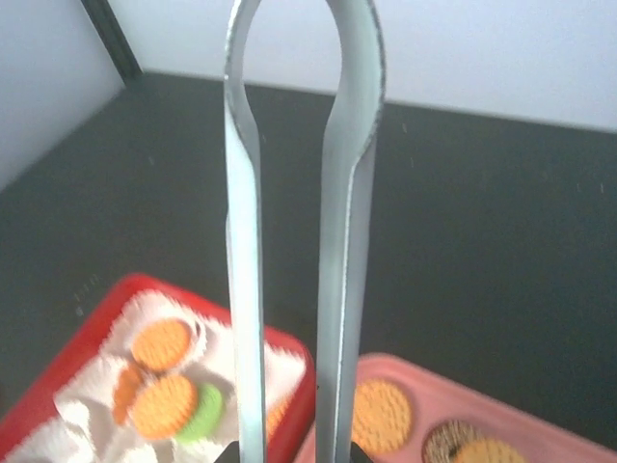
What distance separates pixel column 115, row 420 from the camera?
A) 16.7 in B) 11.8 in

B) 11.8 in

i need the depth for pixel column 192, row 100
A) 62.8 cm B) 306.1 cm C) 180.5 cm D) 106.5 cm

A) 62.8 cm

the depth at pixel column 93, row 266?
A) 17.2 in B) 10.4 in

A) 17.2 in

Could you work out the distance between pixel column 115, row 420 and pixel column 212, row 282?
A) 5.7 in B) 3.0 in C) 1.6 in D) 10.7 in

A) 5.7 in

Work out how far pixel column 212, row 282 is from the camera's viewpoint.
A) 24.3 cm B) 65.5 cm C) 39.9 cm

C) 39.9 cm

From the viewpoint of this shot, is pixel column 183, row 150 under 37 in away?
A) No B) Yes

B) Yes

